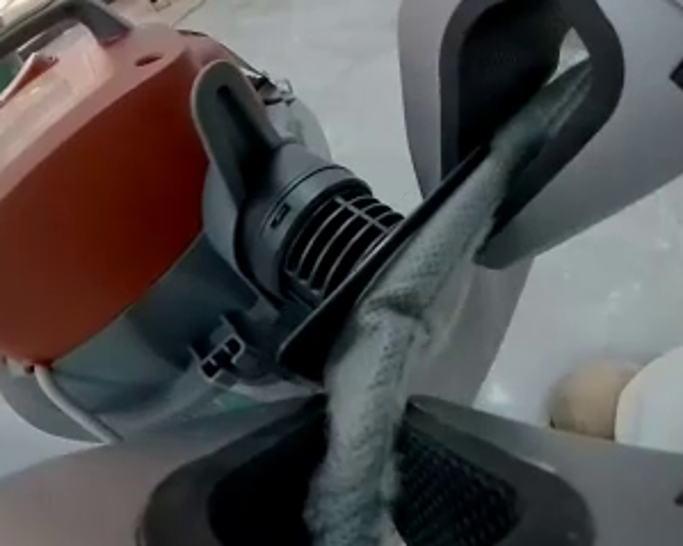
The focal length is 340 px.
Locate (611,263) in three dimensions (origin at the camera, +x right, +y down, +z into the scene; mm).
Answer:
(422, -4, 458)

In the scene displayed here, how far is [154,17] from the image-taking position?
1358 mm

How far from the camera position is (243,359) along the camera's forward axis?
0.513 feet

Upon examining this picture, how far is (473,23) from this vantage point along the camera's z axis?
3.49 inches

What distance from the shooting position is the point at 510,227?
112 millimetres

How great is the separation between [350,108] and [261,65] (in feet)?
1.25

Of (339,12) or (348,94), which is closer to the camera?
(348,94)

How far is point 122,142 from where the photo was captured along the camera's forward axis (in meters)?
0.10

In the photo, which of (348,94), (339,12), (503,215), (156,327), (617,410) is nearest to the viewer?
(503,215)

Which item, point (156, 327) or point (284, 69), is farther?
point (284, 69)

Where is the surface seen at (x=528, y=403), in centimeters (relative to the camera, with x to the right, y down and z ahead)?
(24.6, 17.8, 41.6)

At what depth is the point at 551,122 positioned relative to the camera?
0.323 ft

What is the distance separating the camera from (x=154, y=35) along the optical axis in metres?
0.13

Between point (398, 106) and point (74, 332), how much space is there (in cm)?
74.1

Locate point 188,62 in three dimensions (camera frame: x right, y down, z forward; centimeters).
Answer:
(-6.1, -8.1, 11.4)

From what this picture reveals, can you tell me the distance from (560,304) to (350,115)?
563 mm

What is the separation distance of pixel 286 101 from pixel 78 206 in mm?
162

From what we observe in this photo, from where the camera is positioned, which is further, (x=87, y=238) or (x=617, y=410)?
(x=617, y=410)

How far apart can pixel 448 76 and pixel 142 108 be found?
4.20 inches

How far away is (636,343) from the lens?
1.335 ft

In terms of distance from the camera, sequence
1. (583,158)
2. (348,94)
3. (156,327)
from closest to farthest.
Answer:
(583,158), (156,327), (348,94)

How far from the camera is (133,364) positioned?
0.465ft

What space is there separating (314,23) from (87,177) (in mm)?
1168
